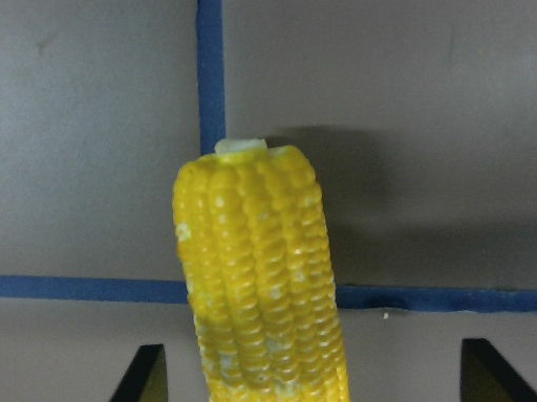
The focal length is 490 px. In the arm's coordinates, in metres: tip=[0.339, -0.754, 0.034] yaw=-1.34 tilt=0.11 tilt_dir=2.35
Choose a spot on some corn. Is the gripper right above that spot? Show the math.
Corn: pixel (250, 221)
Where the gripper would land: (310, 352)
Error right in the image ≈ -0.016 m
Error up in the image ≈ 0.049 m
Image right, in the arm's axes = (cos(yaw), sin(yaw)) = (cos(-1.34), sin(-1.34)) = (0.229, -0.973)
Image up, in the arm's axes = (-sin(yaw), cos(yaw)) = (0.973, 0.229)
Move = error right × image right + error up × image up = -0.016 × (0.229, -0.973) + 0.049 × (0.973, 0.229) = (0.044, 0.027) m
Target = tip + move = (0.339, -0.754) + (0.044, 0.027) = (0.383, -0.727) m
Distance to move = √(0.044² + 0.027²) = 0.052 m
Lined up (within 0.02 m)? 0.052 ≥ 0.02, so no
